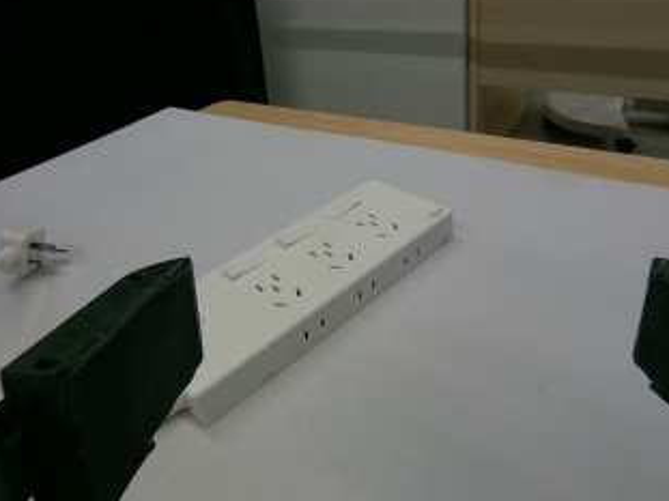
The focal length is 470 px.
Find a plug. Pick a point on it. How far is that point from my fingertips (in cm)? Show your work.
Where the fingertips would meet: pixel (410, 269), depth ≈ 11.2 cm
Plug: pixel (33, 254), depth ≈ 36.3 cm
Forward = object depth - fingertip depth = 36.3 - 11.2 = 25.1 cm
Right of the fingertips ≈ -27.5 cm
Down from the fingertips ≈ 0.3 cm
Total distance = sqrt(forward^2 + right^2 + down^2) = sqrt(25.1^2 + (-27.5)^2 + 0.3^2) = 37.2 cm
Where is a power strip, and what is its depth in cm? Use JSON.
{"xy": [280, 295], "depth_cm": 28.4}
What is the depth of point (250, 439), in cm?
23.3
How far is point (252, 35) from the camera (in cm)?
143.9
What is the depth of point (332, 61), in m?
1.74
